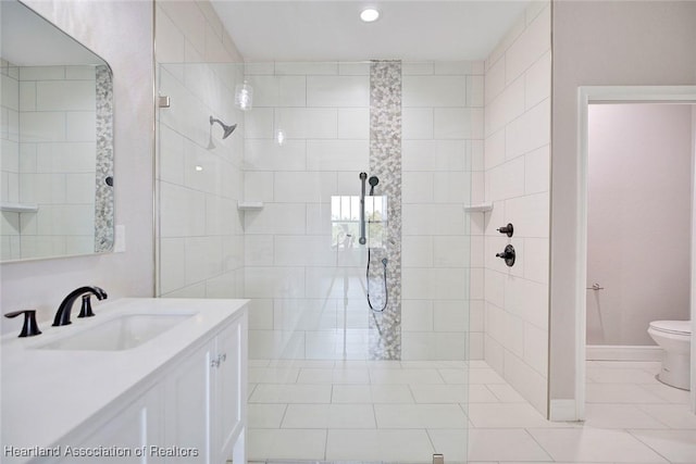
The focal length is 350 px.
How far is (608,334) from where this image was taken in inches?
126

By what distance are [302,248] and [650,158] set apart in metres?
3.21

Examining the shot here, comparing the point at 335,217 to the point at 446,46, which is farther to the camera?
the point at 446,46

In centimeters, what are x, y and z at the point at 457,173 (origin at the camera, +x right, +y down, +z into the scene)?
(63, -34, 206)

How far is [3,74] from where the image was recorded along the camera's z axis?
1.00m

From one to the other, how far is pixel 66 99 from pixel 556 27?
252 cm

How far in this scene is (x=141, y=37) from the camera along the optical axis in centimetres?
179

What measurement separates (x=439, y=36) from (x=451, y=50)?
26 cm

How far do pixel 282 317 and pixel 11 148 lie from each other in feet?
4.77

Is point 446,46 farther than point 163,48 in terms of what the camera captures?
Yes

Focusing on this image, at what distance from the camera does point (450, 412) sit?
1.95m

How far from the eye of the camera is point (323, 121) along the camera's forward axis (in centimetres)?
203

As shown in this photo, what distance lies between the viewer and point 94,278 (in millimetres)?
1436

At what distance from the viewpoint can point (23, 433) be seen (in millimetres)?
565

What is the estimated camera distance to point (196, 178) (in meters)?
2.06

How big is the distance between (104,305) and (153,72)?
4.09 feet

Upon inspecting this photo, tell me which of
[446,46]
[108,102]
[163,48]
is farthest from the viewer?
[446,46]

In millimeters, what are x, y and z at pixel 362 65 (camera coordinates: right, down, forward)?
(89, -1011, 2152)

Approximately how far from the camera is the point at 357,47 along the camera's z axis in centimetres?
282

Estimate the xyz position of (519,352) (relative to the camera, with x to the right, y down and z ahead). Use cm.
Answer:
(119, 84, 246)

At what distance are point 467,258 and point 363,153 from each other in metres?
0.85

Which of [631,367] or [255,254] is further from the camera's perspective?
[631,367]

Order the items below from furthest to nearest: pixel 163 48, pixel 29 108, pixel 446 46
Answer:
pixel 446 46, pixel 163 48, pixel 29 108
